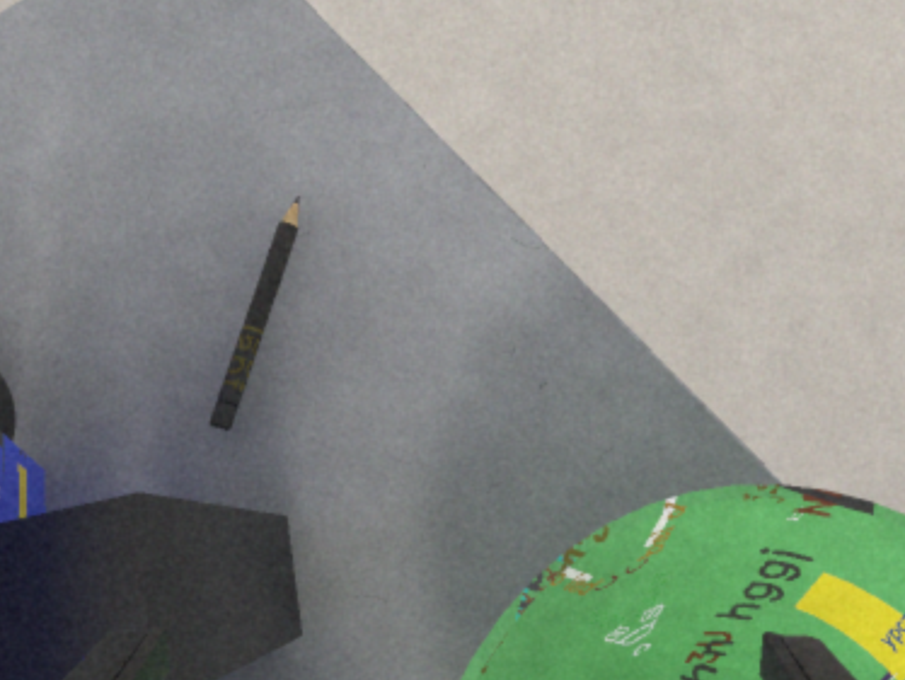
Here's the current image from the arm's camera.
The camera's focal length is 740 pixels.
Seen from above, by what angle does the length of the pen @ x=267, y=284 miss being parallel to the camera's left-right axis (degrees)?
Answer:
77 deg
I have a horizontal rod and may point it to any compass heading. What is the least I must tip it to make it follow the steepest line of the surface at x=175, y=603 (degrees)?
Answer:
90 deg
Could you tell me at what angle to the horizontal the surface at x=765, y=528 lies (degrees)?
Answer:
60 deg
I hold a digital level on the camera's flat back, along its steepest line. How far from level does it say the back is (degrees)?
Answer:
15 deg
